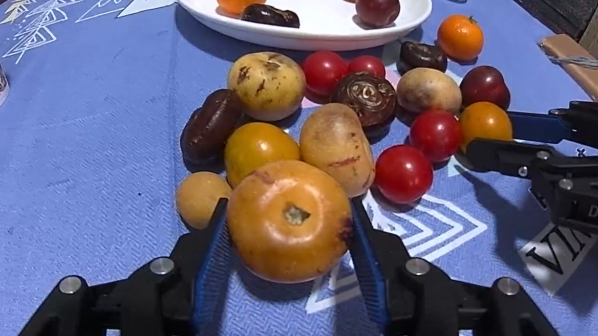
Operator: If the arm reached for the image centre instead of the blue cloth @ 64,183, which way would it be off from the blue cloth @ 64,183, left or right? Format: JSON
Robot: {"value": "right"}
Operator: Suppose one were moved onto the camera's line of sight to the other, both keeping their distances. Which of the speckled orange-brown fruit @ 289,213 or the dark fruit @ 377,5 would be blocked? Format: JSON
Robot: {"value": "the dark fruit"}
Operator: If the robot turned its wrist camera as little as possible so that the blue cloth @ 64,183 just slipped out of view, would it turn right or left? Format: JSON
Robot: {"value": "right"}
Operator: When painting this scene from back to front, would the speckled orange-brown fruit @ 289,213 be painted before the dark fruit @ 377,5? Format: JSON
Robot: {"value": "no"}
